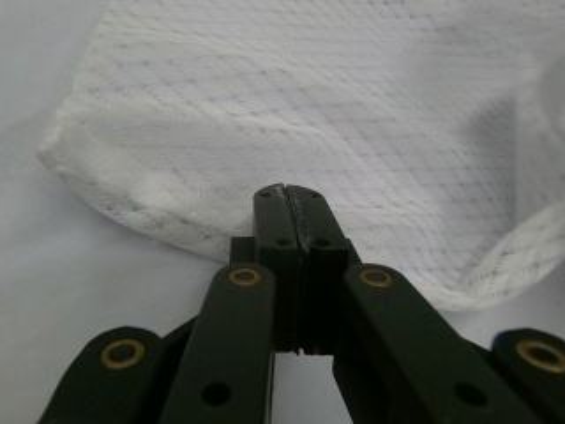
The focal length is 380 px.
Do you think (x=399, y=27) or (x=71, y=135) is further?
(x=399, y=27)

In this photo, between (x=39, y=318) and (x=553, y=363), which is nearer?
(x=553, y=363)

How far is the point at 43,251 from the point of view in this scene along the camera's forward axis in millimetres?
87

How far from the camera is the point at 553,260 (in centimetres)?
15.0

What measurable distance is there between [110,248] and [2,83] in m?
0.05

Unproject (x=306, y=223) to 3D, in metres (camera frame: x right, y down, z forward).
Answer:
(0.005, 0.003, 0.088)

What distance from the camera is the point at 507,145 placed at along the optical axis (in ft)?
0.56

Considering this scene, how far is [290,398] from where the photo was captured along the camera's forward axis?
0.10m

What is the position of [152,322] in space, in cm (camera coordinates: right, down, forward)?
(-3.2, 2.8, 9.3)

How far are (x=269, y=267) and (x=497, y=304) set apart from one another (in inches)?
3.65

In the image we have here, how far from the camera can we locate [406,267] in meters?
0.12

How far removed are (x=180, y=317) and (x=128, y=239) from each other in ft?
0.08

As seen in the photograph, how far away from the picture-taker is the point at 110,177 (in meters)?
0.10

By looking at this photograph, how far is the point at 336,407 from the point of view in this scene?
0.11m

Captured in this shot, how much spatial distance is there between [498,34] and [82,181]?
0.644 ft

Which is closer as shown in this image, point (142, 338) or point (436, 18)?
point (142, 338)

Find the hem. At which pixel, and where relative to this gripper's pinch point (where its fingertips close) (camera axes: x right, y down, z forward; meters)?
(138,212), offset (-0.038, -0.002, -0.013)

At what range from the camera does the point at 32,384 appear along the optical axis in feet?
0.26
